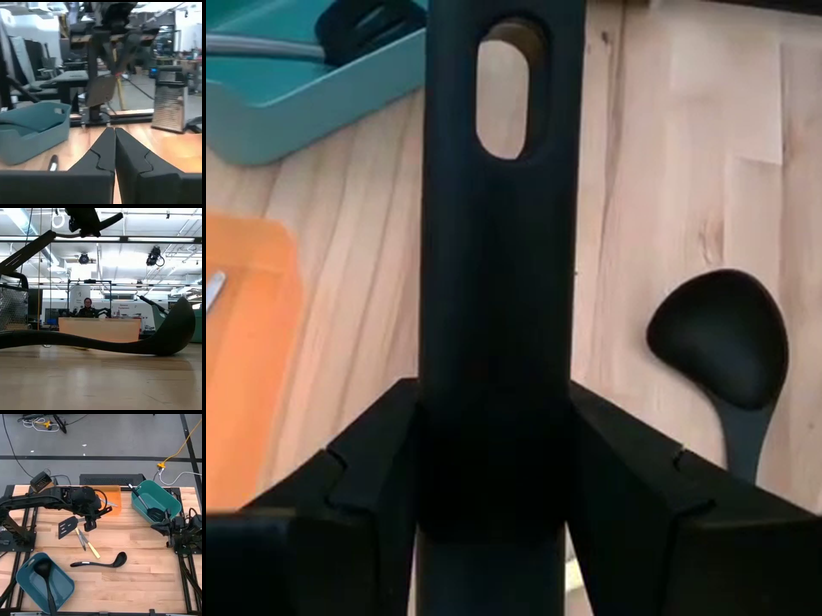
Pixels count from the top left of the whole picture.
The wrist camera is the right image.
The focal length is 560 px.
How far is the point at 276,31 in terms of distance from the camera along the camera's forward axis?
455 millimetres

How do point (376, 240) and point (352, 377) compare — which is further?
point (376, 240)

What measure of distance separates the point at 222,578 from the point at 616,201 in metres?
0.436

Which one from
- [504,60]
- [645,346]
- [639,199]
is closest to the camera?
[645,346]

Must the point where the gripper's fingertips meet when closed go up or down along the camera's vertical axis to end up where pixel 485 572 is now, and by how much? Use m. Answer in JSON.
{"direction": "down", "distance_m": 0.023}

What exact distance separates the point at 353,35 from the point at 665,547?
0.495m

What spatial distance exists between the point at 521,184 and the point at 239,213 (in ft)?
1.261

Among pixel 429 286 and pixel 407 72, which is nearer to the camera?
pixel 429 286

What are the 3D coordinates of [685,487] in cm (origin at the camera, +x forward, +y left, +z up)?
(6.7, -2.0, -2.1)

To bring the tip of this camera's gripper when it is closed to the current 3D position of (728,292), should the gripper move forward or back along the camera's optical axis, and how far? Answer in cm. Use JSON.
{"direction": "forward", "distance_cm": 24.4}

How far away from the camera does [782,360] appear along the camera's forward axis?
1.183 ft

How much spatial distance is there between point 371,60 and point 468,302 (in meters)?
0.355

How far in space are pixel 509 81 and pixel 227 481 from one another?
1.250 feet

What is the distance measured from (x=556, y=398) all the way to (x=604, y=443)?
0.050 ft

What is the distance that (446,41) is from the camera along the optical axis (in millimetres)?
82

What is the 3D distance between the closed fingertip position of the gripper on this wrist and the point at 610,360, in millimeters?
301

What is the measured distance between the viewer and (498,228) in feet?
0.278

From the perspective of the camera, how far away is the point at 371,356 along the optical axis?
1.242 ft

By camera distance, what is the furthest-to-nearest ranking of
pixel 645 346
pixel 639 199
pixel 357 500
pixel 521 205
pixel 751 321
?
pixel 639 199 > pixel 645 346 > pixel 751 321 > pixel 521 205 > pixel 357 500

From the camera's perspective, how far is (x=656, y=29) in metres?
0.511

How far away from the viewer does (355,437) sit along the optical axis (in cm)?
7.7

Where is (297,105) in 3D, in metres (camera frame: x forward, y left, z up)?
(0.372, 0.152, 0.143)

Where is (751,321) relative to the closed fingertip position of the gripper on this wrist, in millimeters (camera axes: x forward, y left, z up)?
(252, -148, 12)

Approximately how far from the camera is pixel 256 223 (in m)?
0.340

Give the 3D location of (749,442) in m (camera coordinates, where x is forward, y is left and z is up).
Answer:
(0.383, -0.151, -0.088)

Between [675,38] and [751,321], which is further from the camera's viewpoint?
[675,38]

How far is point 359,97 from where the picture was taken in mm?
409
